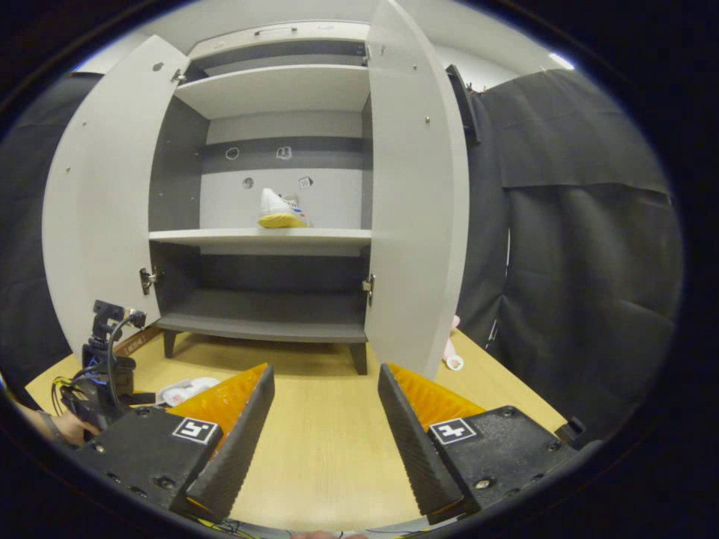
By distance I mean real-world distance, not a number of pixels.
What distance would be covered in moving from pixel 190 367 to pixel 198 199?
0.551 m

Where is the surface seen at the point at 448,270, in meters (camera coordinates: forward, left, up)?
(0.175, -0.068, -0.001)

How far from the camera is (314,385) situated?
455mm

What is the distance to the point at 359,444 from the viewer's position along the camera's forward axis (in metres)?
0.300

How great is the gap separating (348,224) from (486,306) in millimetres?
850

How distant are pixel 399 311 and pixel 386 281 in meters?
0.065

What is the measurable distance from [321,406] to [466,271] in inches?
34.81

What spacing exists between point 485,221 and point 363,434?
3.379ft

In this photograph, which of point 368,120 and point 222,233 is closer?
point 222,233

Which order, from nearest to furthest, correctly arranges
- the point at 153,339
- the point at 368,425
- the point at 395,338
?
the point at 395,338, the point at 368,425, the point at 153,339

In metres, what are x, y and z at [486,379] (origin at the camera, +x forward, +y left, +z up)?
(0.486, -0.332, -0.305)

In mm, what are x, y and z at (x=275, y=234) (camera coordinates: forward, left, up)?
(398, 146, 70)

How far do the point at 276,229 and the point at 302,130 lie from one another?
17.46 inches

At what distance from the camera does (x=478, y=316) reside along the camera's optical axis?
108.2cm

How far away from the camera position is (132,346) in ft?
1.343

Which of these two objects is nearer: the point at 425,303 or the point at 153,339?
the point at 425,303

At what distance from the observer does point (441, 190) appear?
17.6 centimetres

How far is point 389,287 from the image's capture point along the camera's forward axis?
32.3 cm

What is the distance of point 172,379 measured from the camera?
0.382m

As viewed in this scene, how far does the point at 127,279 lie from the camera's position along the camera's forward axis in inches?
12.11

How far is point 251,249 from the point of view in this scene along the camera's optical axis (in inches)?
26.38

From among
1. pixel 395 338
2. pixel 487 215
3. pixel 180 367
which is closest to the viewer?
pixel 395 338

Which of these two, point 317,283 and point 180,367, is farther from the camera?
point 317,283
